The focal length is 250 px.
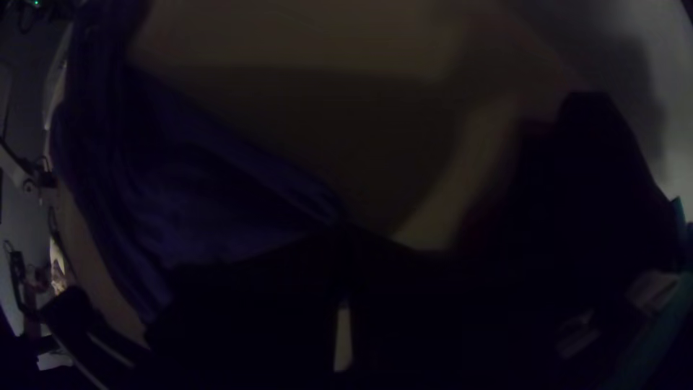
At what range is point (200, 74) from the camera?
19.8 centimetres

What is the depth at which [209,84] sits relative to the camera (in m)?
0.195

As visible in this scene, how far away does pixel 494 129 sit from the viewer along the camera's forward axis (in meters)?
0.163

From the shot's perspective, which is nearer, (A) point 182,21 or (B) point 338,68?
(B) point 338,68

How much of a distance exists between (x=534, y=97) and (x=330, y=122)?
17.2 centimetres

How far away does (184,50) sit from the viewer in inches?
8.01

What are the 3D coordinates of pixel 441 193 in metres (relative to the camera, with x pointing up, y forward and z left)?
(-0.020, 0.166, -0.066)

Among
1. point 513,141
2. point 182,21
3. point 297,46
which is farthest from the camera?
point 182,21

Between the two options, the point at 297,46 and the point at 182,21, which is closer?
the point at 297,46

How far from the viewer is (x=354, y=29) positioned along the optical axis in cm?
18.0

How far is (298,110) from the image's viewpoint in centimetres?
18.2

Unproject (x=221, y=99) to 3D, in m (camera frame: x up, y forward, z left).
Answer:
(0.058, 0.192, 0.109)

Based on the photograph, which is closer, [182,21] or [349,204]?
[349,204]

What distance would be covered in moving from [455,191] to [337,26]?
159 mm

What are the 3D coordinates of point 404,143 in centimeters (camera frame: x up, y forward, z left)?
(1.6, 17.1, -4.0)

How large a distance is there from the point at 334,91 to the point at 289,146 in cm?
5.3

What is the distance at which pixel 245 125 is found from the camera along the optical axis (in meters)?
0.187

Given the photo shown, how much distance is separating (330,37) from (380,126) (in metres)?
0.084

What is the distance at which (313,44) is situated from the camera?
0.602ft

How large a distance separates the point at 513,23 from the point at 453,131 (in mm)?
131

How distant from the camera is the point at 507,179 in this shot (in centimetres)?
15.9

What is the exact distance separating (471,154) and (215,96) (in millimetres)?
217

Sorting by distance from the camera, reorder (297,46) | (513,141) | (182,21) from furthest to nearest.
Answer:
(182,21), (297,46), (513,141)
